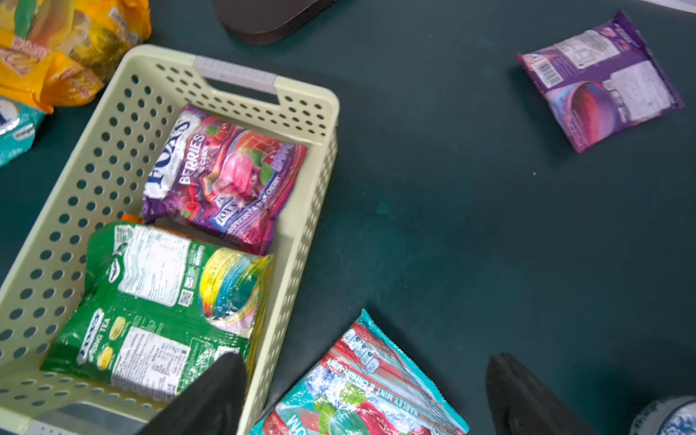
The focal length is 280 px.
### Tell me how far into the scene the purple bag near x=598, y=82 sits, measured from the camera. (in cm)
That's 32 cm.

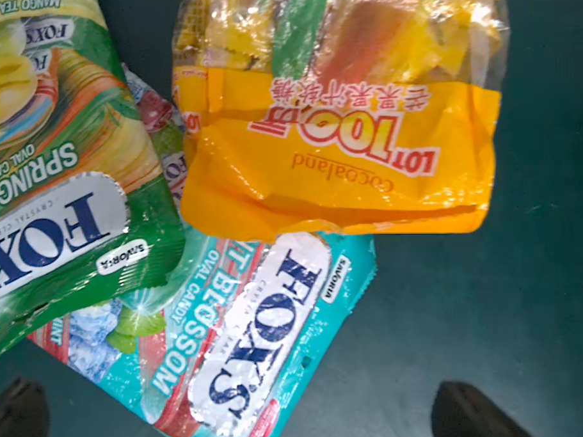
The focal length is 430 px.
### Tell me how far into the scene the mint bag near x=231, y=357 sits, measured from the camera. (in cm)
That's 21 cm.

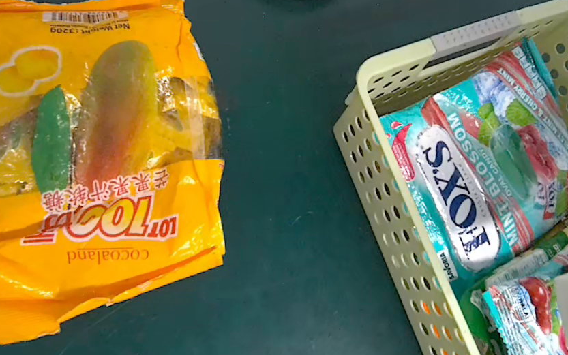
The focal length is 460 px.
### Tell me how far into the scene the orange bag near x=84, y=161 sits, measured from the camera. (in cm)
That's 27 cm.

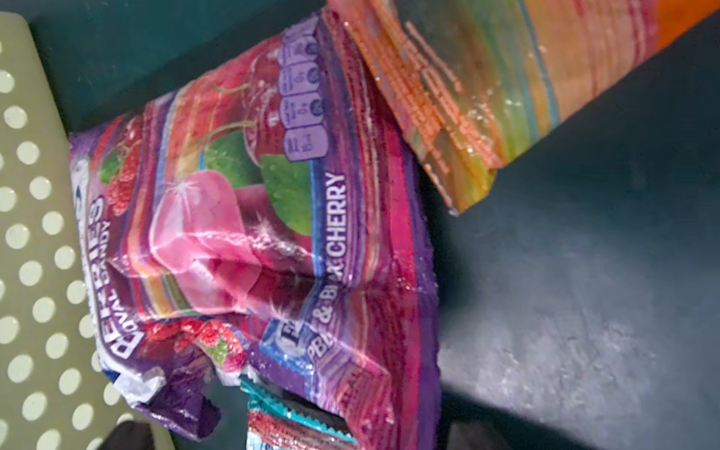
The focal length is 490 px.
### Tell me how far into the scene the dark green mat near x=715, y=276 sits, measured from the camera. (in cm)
That's 13 cm.

